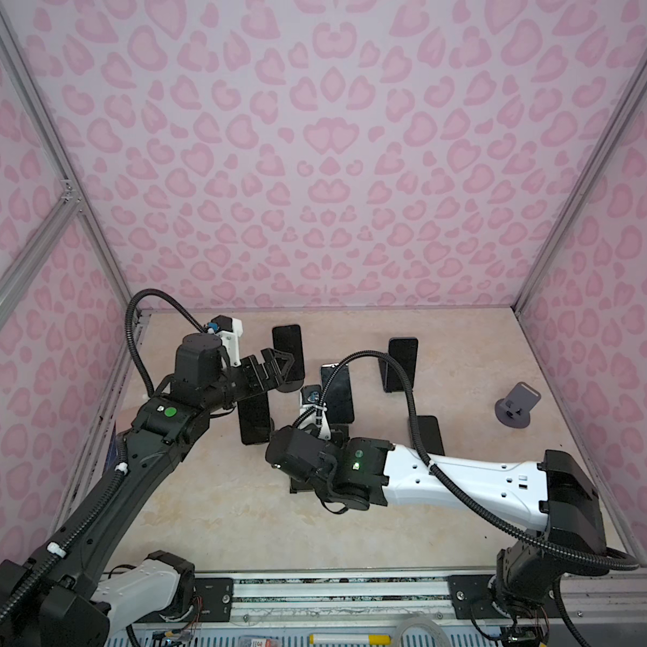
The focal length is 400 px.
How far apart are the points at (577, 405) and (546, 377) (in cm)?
11.4
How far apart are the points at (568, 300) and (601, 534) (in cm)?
78.5
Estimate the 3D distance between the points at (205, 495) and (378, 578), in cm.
39.3
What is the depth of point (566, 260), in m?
1.06
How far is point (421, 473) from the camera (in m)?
0.49
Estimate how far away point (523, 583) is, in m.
0.60
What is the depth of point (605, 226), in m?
0.93
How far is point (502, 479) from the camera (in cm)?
45.6
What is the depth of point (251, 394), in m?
0.67
